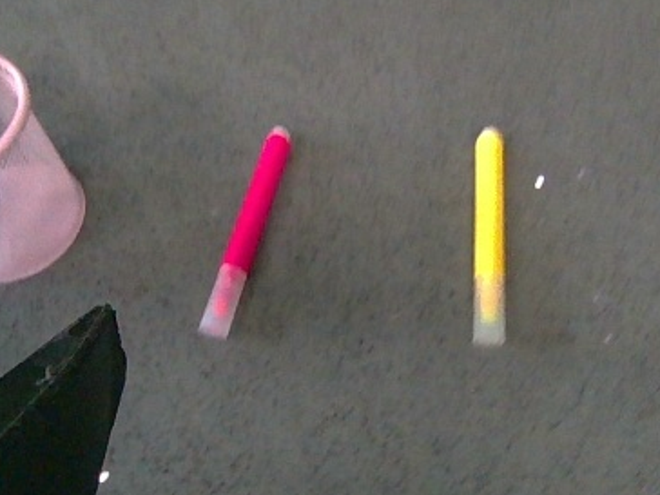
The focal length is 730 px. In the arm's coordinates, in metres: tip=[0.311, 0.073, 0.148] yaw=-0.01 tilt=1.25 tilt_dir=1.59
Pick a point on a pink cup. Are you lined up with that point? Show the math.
Pink cup: pixel (0, 214)
Where the gripper would land if lowered straight down: below the image
Offset right in the image ≈ -0.189 m
Offset up in the image ≈ 0.163 m
Image right, in the arm's axes = (cos(yaw), sin(yaw)) = (cos(-0.01), sin(-0.01)) = (1.000, -0.010)
Image up, in the arm's axes = (-sin(yaw), cos(yaw)) = (0.010, 1.000)
Move = offset right · image right + offset up · image up = -0.189 · (1.000, -0.010) + 0.163 · (0.010, 1.000) = (-0.187, 0.165) m
New position = tip + move = (0.311, 0.073) + (-0.187, 0.165) = (0.124, 0.238) m
Length of the move = √((-0.187)² + 0.165²) = 0.249 m
Lined up (within 0.02 m)? 0.249 ≥ 0.02, so no
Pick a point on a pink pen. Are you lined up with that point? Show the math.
Pink pen: pixel (274, 158)
Where the gripper would land if lowered straight down: below the image
Offset right in the image ≈ -0.064 m
Offset up in the image ≈ 0.231 m
Image right, in the arm's axes = (cos(yaw), sin(yaw)) = (cos(-0.01), sin(-0.01)) = (1.000, -0.010)
Image up, in the arm's axes = (-sin(yaw), cos(yaw)) = (0.010, 1.000)
Move = offset right · image right + offset up · image up = -0.064 · (1.000, -0.010) + 0.231 · (0.010, 1.000) = (-0.062, 0.232) m
New position = tip + move = (0.311, 0.073) + (-0.062, 0.232) = (0.249, 0.305) m
Length of the move = √((-0.062)² + 0.232²) = 0.240 m
Lined up (within 0.02 m)? 0.240 ≥ 0.02, so no
